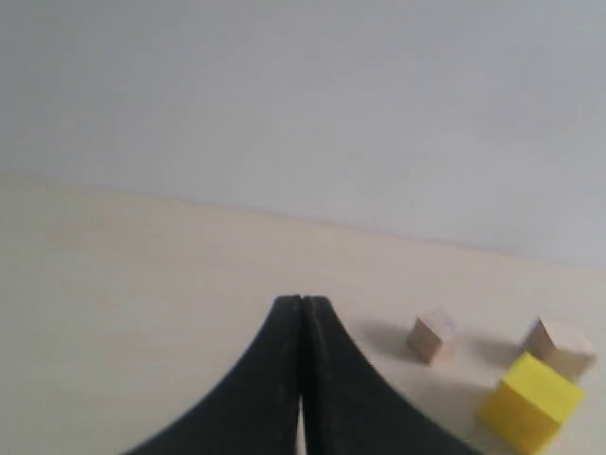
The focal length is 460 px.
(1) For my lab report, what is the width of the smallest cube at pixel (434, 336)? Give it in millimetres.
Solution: roughly 55 mm
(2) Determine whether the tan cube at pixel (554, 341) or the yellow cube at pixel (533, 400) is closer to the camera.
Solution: The yellow cube is closer to the camera.
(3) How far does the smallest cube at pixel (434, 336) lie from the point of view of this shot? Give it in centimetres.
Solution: 49.5 cm, roughly.
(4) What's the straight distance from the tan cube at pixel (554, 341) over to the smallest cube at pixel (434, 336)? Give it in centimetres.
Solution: Somewhere around 13.3 cm.
